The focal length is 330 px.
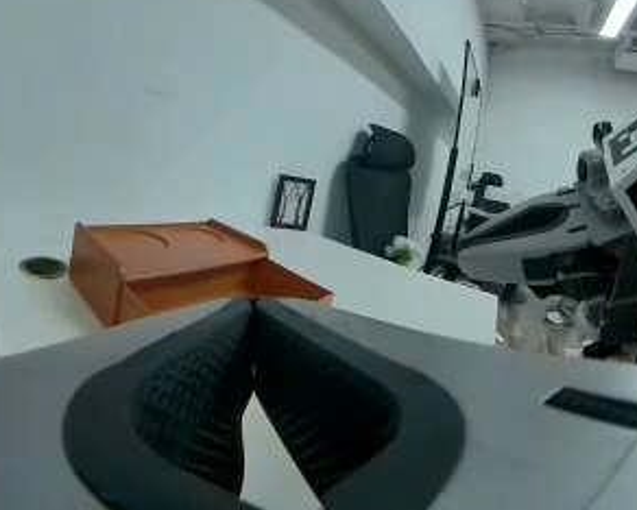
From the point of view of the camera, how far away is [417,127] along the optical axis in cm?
223.9

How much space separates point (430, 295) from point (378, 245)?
0.73 metres

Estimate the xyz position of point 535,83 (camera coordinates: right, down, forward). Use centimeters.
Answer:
(355.4, -239.3, 438.9)

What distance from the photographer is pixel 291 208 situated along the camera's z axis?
104.2cm

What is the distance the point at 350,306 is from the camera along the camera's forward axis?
2.117 feet

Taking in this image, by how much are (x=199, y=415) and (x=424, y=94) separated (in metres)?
2.53

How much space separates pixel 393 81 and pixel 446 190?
2.296 ft

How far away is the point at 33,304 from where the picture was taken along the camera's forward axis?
35.2 centimetres

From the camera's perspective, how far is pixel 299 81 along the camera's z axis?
0.93 meters

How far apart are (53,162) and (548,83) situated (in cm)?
612.4

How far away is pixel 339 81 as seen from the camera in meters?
1.13

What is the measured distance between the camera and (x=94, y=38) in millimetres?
393

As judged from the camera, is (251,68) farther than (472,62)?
No

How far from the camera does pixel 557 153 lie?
4.49 meters

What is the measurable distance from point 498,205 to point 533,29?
9.530 ft

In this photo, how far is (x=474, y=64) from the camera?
6.406 feet

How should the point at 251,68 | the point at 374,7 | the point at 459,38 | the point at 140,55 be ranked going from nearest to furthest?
the point at 140,55 → the point at 251,68 → the point at 374,7 → the point at 459,38

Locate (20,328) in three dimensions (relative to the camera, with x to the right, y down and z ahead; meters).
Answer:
(-0.335, 0.113, 0.308)

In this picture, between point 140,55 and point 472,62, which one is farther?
point 472,62

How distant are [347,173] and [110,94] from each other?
1.05 meters

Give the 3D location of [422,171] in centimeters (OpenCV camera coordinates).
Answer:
(85.4, -64.3, 262.3)

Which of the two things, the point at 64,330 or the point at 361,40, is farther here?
the point at 361,40

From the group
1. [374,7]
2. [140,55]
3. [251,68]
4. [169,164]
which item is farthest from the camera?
[374,7]
